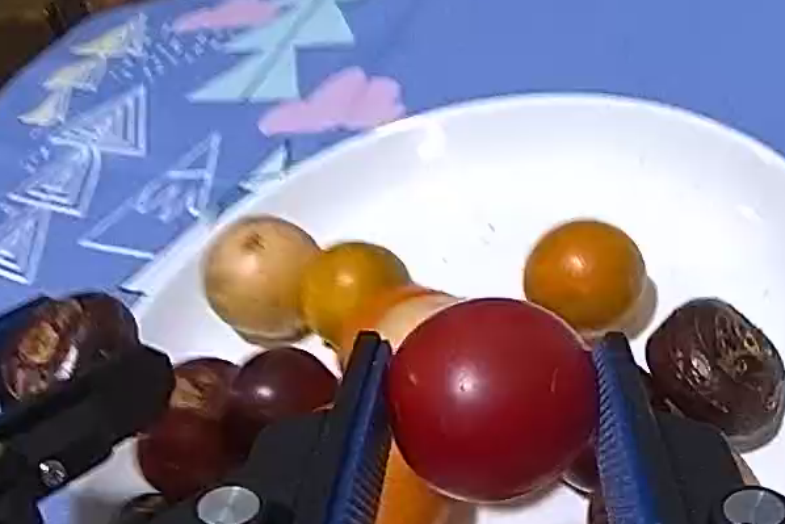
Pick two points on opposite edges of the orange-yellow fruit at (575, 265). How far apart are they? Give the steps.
Actual size ≈ 3.5 cm
Opposite edges: (537, 242), (636, 302)
Size in pixels = √((636 − 537)² + (302 − 242)²) = 116 px
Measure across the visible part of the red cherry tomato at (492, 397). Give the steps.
Actual size ≈ 2.9 cm
Opposite edges: (479, 300), (506, 499)
Size in pixels = √((506 − 479)² + (499 − 300)²) = 201 px
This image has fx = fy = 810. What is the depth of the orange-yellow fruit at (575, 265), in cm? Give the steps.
Distance = focal length × actual size / size in pixels = 810 × 3.5 / 116 = 24.4 cm
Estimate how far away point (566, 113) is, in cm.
31.1
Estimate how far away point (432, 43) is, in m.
0.435
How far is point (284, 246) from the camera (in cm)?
27.8
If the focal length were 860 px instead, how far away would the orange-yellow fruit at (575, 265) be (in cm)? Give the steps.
Distance = focal length × actual size / size in pixels = 860 × 3.5 / 116 = 25.9 cm
